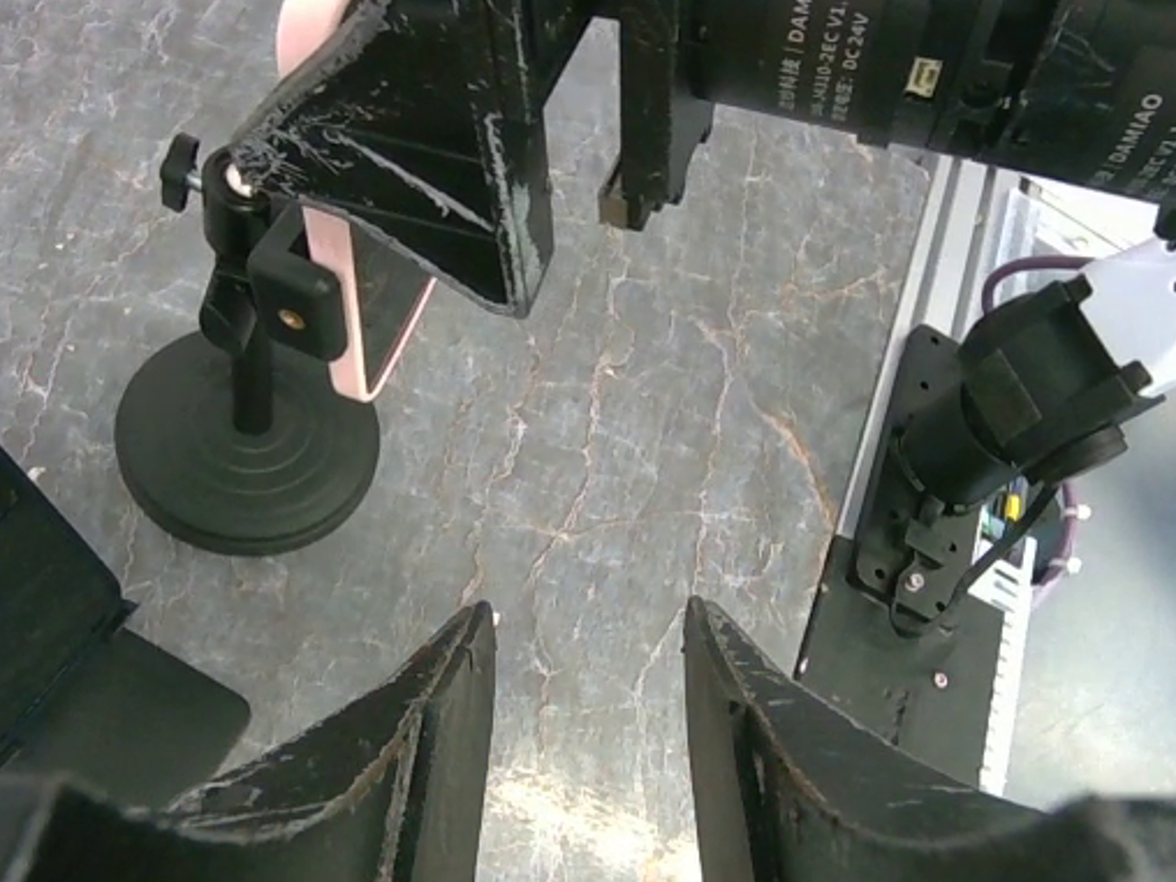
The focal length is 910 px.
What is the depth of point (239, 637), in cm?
37.9
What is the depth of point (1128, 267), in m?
0.39
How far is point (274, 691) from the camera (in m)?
0.38
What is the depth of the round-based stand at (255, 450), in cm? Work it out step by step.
Real size: about 10.7 cm
Edge pixels: (117, 428), (373, 470)
Size in the image = sqrt((373 - 117)^2 + (470 - 428)^2) = 259 px
Depth = focal length * real size / size in the image = 910 * 10.7 / 259 = 37.6 cm
